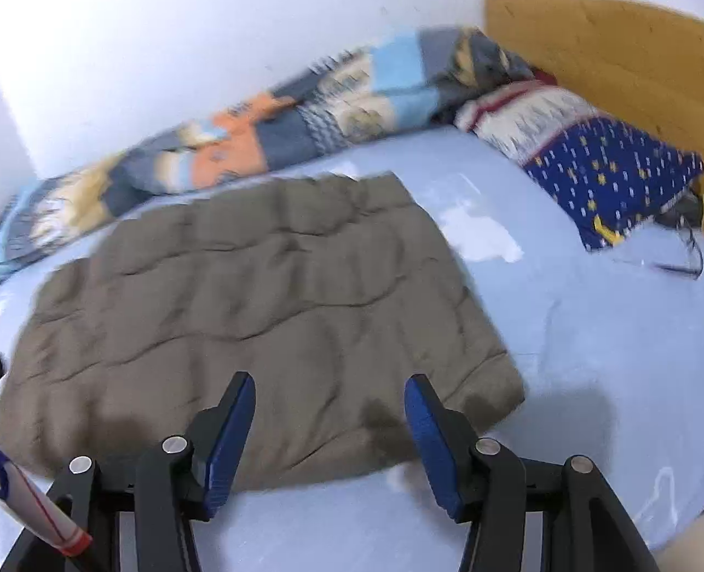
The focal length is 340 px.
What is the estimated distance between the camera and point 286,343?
0.224 metres

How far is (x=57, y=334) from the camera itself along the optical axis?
25.7 centimetres

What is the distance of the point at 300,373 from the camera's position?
210 mm

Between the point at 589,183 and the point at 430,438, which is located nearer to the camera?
the point at 430,438

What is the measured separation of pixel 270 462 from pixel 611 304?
366mm

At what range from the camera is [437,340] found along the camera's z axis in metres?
0.223

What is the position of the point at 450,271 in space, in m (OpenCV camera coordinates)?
(0.080, -0.012, 0.266)

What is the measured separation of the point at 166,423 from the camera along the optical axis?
185 millimetres

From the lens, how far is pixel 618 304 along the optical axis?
29.0 centimetres

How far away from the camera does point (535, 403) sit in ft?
0.771

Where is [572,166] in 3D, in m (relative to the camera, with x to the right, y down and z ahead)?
(0.363, -0.194, 0.439)

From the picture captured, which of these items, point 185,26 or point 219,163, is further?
point 185,26

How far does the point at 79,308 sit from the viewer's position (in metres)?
0.275

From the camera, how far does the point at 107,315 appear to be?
0.247 m

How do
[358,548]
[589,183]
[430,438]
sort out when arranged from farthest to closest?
[589,183] > [358,548] > [430,438]

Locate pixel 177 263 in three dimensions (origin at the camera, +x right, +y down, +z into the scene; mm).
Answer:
(-155, -21, 271)

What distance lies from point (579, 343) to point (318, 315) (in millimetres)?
246

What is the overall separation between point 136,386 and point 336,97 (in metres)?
0.685

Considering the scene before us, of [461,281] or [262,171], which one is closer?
[461,281]

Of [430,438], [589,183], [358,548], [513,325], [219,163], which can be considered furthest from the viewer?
[219,163]

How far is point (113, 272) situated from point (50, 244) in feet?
2.155

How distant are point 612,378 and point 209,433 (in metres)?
0.321

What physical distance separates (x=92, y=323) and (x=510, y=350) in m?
0.388
